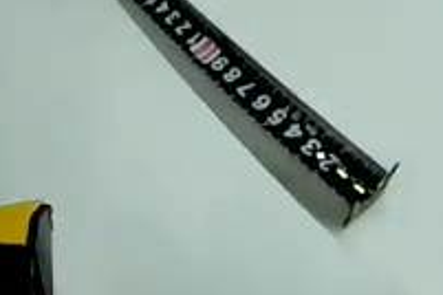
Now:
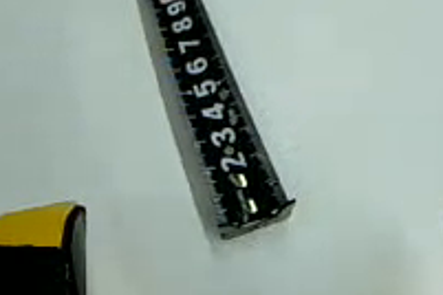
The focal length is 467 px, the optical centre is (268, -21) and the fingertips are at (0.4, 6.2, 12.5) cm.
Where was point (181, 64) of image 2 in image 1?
[248, 105]
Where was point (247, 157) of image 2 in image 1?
[338, 154]
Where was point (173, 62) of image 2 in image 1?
[240, 105]
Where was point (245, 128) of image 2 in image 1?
[327, 134]
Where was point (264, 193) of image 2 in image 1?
[366, 175]
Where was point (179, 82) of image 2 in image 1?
[255, 118]
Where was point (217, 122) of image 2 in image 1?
[299, 138]
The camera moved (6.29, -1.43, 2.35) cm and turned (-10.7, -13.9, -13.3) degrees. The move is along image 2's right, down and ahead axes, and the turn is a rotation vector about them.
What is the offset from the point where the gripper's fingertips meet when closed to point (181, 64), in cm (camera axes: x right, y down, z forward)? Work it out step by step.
Same point in image 1: (248, 105)
Lens distortion: small
Corrected for the turn = (248, 105) rotated by (10.7, 13.9, 13.3) degrees = (342, 22)
Parallax in x = 342 - 181 = 161 px
Pixels from centre = 342 - 268 = 74 px
Depth = (focal length * move right - pixels from centre * move ahead) / parallax = (467 * 6.29 - 74 * 2.35) / 161 = (2937.43 - 173.9) / 161 = 2763.53 / 161 = 17.2 cm
Right of the camera = (x - centre x) * depth / focal length = (181 - 268) * 17.2 / 467 = -3.2 cm
Down from the camera = (y - centre y) * depth / focal length = (64 - (-21)) * 17.2 / 467 = 3.1 cm
Offset = (right, down, depth) - fingertips = (-3.2, 3.1, 17.2) - (0.4, 6.2, 12.5) = (-3.6, -3.1, 4.7) cm
Between the fingers? no
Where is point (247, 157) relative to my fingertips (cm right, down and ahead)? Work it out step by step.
Same point in image 1: (338, 154)
Lens distortion: significant, but it mostly cancels in the depth
Corrected for the turn = (338, 154) rotated by (10.7, 13.9, 13.3) degrees = (419, 92)
Parallax in x = 419 - 247 = 172 px
Pixels from centre = 419 - 268 = 151 px
Depth = (focal length * move right - pixels from centre * move ahead) / parallax = (467 * 6.29 - 151 * 2.35) / 172 = (2937.43 - 354.85) / 172 = 2582.58 / 172 = 15.0 cm
Right of the camera ≈ -0.7 cm
Down from the camera ≈ 6.0 cm
Offset = (right, down, depth) - fingertips = (-0.7, 6.0, 15.0) - (0.4, 6.2, 12.5) = (-1.1, -0.2, 2.5) cm
Between the fingers? no
